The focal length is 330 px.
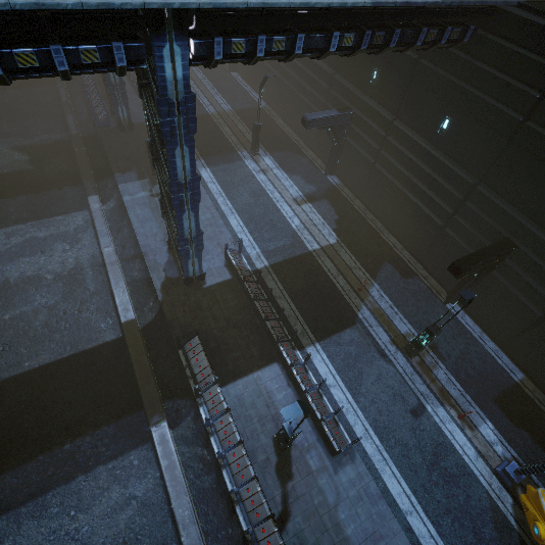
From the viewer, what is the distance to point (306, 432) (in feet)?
44.5

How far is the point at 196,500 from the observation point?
1264 cm

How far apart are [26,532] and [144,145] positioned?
21.9 metres

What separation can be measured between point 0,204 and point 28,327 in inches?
376

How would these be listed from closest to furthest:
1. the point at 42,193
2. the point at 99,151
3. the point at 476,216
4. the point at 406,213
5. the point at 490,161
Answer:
the point at 490,161
the point at 476,216
the point at 406,213
the point at 42,193
the point at 99,151

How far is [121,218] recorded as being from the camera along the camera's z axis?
19.9 m

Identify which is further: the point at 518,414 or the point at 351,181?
the point at 351,181

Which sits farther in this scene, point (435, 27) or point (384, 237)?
point (384, 237)

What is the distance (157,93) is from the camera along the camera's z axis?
9264 millimetres

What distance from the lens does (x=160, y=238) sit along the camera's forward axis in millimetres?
18553

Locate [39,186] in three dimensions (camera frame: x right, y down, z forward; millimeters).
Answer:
(-15475, -5750, 21272)

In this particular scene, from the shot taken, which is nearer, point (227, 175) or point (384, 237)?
point (384, 237)

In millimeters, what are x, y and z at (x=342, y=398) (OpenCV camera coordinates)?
(3042, 5459, 14538)

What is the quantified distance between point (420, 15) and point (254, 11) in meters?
6.33

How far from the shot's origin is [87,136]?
2478 centimetres

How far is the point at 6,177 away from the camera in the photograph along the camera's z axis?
70.2ft

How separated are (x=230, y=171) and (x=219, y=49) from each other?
1423 cm

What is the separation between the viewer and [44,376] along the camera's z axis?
1454cm

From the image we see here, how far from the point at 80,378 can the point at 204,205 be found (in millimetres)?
11523

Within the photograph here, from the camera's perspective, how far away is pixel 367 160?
68.0 ft

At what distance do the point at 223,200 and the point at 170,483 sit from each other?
15194mm

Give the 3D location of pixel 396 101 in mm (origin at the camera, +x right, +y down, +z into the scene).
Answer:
(6852, -9468, 17674)

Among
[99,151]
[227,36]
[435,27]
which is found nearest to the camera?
[227,36]
